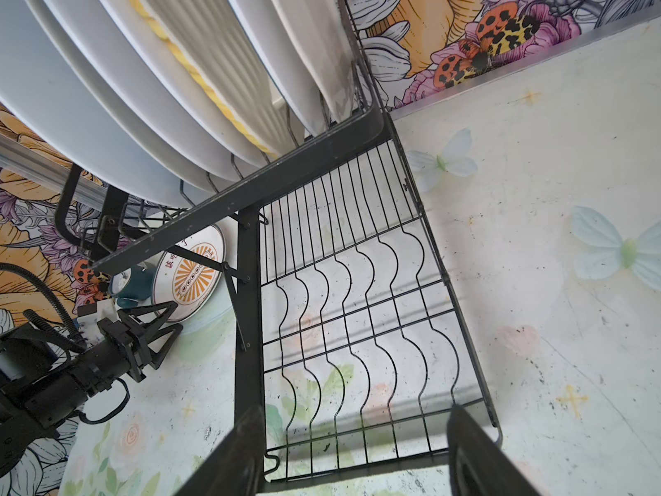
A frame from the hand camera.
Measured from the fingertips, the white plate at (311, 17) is 0.17 meters away.
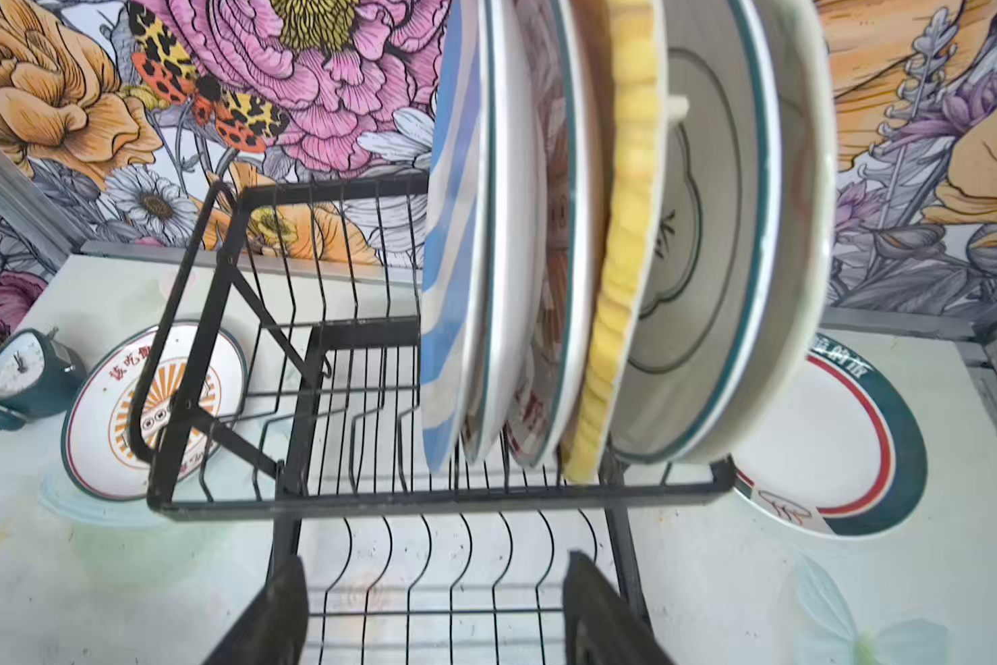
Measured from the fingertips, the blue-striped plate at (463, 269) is 0.07 meters away.
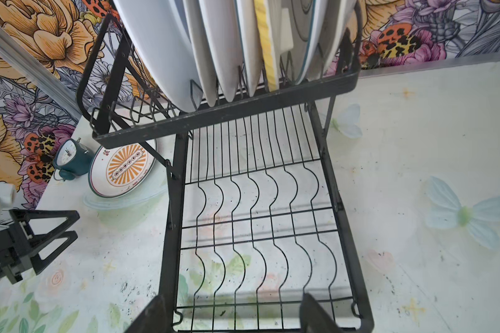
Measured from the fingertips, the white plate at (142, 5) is 0.18 meters away.
